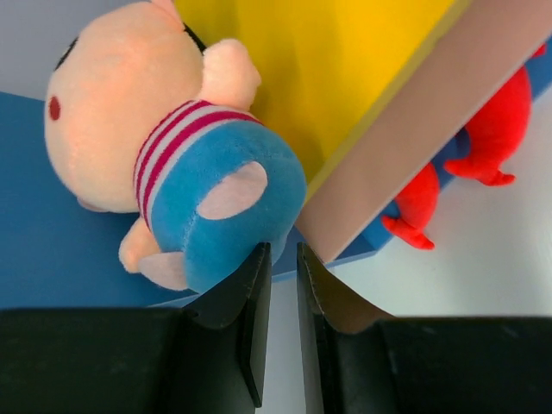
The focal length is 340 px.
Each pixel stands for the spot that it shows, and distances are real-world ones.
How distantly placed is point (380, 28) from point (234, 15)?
0.357ft

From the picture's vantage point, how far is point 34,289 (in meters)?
0.159

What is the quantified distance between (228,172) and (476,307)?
0.367 metres

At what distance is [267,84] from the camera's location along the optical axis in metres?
0.206

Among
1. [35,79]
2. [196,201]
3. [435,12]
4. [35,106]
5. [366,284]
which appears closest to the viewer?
[196,201]

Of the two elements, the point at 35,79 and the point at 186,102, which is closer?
the point at 186,102

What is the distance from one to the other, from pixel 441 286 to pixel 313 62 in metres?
0.325

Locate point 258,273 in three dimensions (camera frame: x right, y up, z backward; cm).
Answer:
(-0.7, -2.1, -10.5)

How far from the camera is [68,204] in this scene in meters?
0.205

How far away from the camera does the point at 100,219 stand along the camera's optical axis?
0.211 meters

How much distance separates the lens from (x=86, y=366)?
0.102 feet

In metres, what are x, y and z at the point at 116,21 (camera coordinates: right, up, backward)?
(-0.074, 0.085, -0.152)

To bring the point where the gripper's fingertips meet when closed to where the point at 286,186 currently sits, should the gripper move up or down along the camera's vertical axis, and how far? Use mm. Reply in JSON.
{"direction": "up", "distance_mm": 28}

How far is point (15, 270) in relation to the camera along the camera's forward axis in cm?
16.1

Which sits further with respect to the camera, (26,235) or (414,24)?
(26,235)

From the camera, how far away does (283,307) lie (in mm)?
496

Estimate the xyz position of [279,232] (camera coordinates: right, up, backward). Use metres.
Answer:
(-0.001, -0.011, -0.149)

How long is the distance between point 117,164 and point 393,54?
14.1cm

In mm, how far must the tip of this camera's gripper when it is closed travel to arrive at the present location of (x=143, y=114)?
89

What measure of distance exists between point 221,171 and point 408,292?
14.47 inches

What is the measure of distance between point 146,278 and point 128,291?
0.57 inches

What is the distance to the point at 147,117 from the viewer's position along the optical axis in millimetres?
154

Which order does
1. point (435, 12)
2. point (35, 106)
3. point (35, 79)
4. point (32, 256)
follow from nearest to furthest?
point (435, 12), point (32, 256), point (35, 106), point (35, 79)

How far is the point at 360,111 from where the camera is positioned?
0.170m

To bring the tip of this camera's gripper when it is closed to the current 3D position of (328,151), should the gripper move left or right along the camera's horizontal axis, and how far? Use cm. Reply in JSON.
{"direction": "right", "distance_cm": 2.5}

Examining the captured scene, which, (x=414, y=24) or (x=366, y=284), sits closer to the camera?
(x=414, y=24)

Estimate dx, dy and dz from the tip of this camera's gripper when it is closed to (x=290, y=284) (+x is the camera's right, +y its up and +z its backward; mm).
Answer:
(14, -99, -369)
